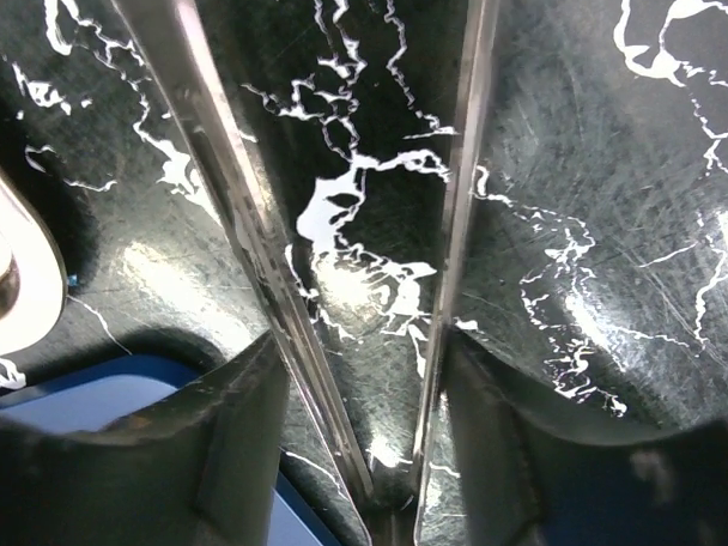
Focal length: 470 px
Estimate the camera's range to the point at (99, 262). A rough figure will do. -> Looking through the camera, the point at (99, 262) is about 6 in away.
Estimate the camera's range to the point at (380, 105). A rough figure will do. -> Looking through the camera, the point at (380, 105) is about 4 in away.
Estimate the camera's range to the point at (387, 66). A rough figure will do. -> Looking through the camera, the point at (387, 66) is about 4 in away.
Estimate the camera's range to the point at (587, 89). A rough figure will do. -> Looking through the camera, the point at (587, 89) is about 4 in away.
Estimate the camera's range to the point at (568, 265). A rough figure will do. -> Looking through the camera, the point at (568, 265) is about 5 in away.
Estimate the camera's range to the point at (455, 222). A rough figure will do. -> Looking through the camera, the point at (455, 222) is about 5 in away.
